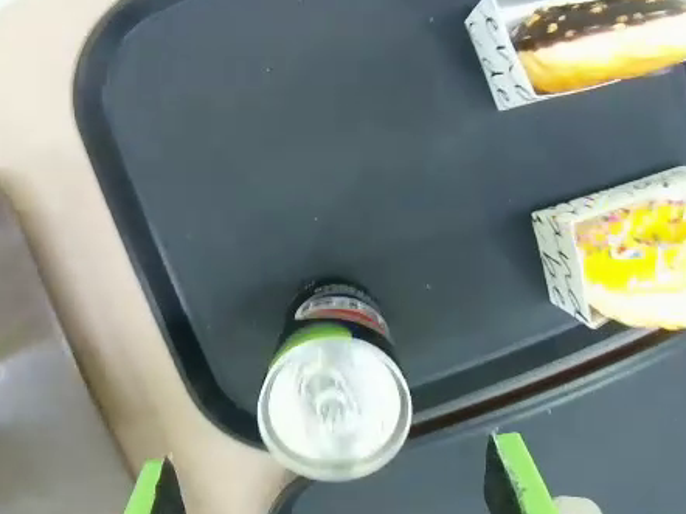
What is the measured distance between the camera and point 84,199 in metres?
0.285

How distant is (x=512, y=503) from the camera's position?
0.109 meters

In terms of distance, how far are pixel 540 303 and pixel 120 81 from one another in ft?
0.838

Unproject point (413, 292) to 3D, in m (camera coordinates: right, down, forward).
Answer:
(0.037, 0.018, 0.293)

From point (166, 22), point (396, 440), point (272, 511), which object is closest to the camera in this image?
point (396, 440)

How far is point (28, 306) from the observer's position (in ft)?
0.957

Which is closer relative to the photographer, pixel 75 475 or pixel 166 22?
pixel 166 22

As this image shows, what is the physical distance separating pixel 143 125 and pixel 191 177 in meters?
0.039

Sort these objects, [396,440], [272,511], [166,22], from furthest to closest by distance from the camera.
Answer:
[272,511] → [166,22] → [396,440]

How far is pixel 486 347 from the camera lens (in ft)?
0.980

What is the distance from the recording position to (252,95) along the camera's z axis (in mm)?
276

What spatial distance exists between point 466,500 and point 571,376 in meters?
0.097

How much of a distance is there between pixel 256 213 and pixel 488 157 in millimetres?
123

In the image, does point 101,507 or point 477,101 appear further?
point 101,507

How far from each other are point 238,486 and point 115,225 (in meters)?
0.168

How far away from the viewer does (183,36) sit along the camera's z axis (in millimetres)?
271

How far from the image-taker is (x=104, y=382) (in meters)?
0.301

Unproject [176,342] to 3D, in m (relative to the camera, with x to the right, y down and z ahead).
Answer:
(-0.090, 0.046, 0.291)

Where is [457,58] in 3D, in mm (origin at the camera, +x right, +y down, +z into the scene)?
(60, -102, 273)

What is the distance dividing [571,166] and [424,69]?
0.093 m

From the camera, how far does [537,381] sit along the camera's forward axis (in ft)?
0.989

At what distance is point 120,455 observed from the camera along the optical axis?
1.002 feet
